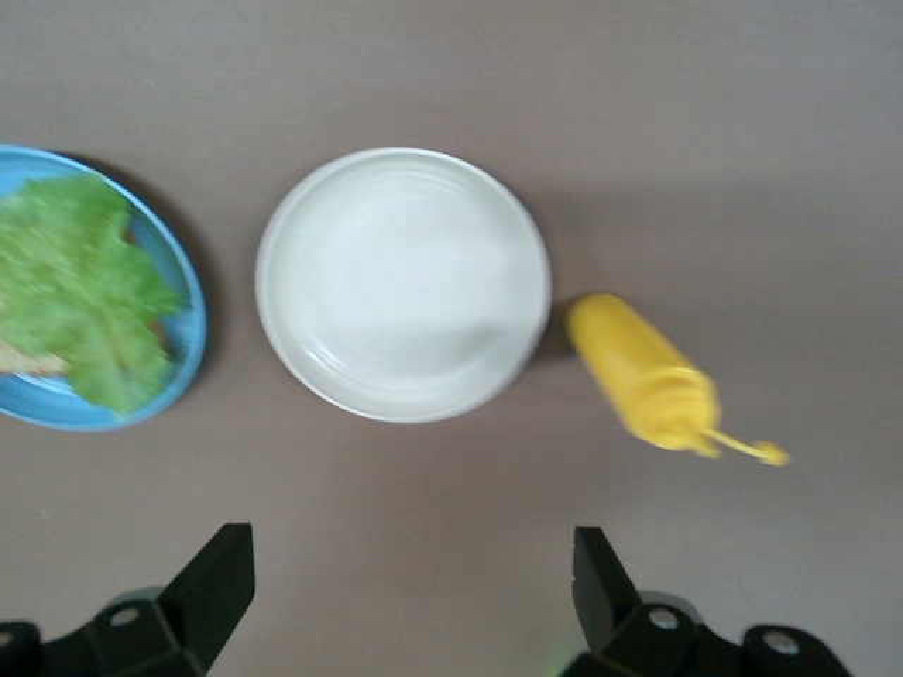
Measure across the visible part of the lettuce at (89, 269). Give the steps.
Actual span ≈ 15.1 cm
Opposite edges: (89, 175), (89, 401)
Apparent span = 401 - 175 = 226 px
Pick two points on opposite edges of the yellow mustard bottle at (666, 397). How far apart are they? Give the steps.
Actual span ≈ 4.9 cm
Opposite edges: (634, 433), (694, 367)
Apparent span = √((694 - 634)² + (433 - 367)²) = 89 px
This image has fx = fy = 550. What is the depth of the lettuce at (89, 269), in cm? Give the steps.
Distance from the camera = focal length · actual span / apparent span = 550 · 15.1 / 226 = 36.7 cm
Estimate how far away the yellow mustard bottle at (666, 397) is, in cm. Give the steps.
Distance from the camera = focal length · actual span / apparent span = 550 · 4.9 / 89 = 30.3 cm
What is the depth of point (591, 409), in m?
0.450
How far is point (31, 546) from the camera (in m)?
0.469
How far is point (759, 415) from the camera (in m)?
0.461
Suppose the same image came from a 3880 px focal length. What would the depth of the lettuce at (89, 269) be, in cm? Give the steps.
Distance from the camera = focal length · actual span / apparent span = 3880 · 15.1 / 226 = 259.2 cm
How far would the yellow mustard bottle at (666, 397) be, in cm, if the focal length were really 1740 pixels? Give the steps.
Distance from the camera = focal length · actual span / apparent span = 1740 · 4.9 / 89 = 95.8 cm
